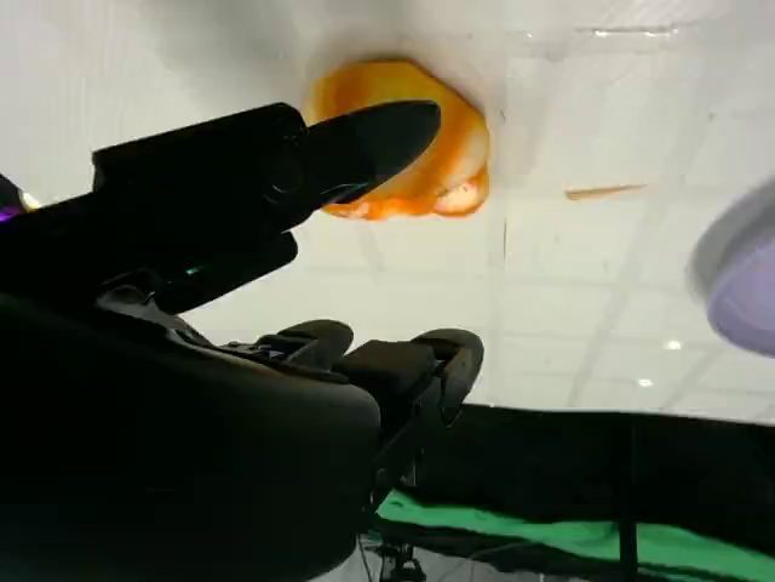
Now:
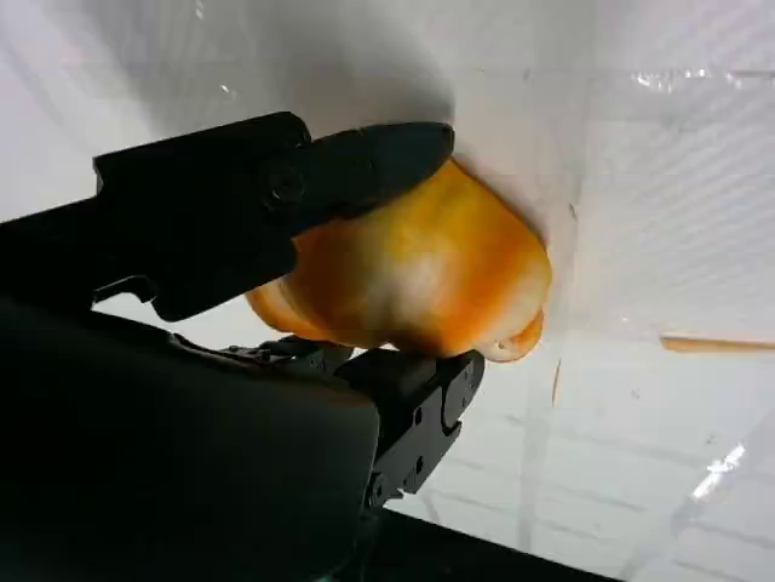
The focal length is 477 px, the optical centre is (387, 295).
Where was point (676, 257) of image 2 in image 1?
[564, 137]
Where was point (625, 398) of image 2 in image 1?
[550, 243]
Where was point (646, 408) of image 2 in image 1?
[564, 248]
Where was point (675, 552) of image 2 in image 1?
[600, 368]
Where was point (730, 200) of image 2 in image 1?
[586, 99]
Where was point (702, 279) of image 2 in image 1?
[581, 149]
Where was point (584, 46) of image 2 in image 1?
[499, 18]
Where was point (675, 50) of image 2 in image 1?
[545, 18]
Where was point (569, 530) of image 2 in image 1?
[528, 369]
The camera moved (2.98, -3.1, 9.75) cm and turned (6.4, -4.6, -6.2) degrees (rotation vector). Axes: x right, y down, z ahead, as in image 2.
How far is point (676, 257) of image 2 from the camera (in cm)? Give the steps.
Same point in image 1: (564, 137)
Lens distortion: small
Corrected for the turn = (564, 137) rotated by (-6.4, 4.6, 6.2) degrees = (617, 212)
Parallax in x = 617 - 676 = -59 px
Pixels from centre = 617 - 387 = 230 px
Depth = (focal length · move right - pixels from centre · move ahead) / parallax = (477 · 2.98 - 230 · 9.75) / (-59) = (1421.46 - 2242.5) / (-59) = -821.04 / (-59) = 13.9 cm
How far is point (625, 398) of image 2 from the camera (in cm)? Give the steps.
Same point in image 1: (550, 243)
Lens distortion: small
Corrected for the turn = (550, 243) rotated by (-6.4, 4.6, 6.2) degrees = (595, 316)
Parallax in y = 316 - 398 = -82 px
Pixels from centre = 316 - 295 = 21 px
Depth = (focal length · move down - pixels from centre · move ahead) / parallax = (477 · (-3.1) - 21 · 9.75) / (-82) = (-1478.7 - 204.75) / (-82) = -1683.45 / (-82) = 20.5 cm
